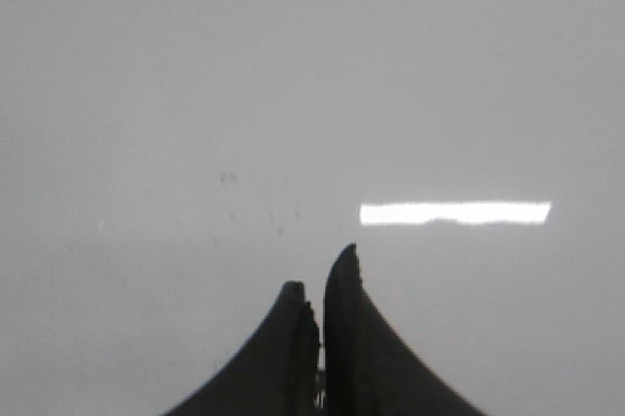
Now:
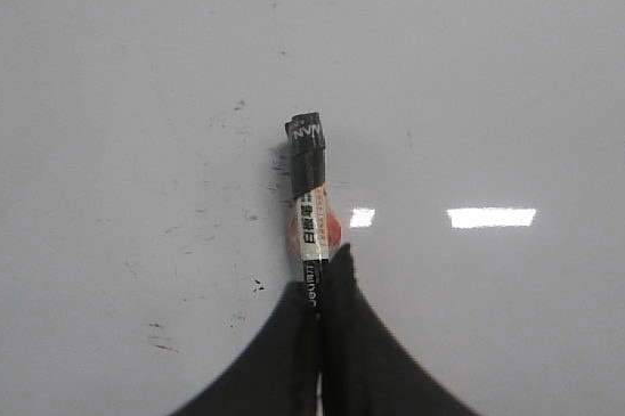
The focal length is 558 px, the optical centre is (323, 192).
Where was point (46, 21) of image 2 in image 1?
[45, 256]
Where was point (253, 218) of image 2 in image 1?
out of view
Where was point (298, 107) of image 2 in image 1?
hidden
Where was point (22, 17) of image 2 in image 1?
[20, 253]
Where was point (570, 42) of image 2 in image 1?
[595, 273]
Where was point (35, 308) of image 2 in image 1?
out of view
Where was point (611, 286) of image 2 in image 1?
out of view
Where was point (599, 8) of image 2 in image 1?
out of view
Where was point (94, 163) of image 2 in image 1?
[96, 409]
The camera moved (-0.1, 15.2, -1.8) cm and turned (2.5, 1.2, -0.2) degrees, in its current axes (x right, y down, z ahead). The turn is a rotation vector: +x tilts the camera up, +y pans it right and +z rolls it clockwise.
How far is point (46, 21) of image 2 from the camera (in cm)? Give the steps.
In image 1: (45, 256)
Lens distortion: small
Corrected for the turn = (45, 256) rotated by (-2.5, -1.2, 0.2) degrees = (28, 281)
Parallax in y = 281 - 21 = 260 px
Pixels from centre = 281 - 192 = 89 px
Depth = (focal length * move down - pixels from centre * move ahead) / parallax = (558 * 15.2 - 89 * (-1.8)) / 260 = (8481.6 - (-160.2)) / 260 = 8641.8 / 260 = 33.2 cm
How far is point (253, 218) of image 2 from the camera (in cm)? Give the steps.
In image 1: out of view, so can't triangulate
Depth by eye ~ 32.5 cm
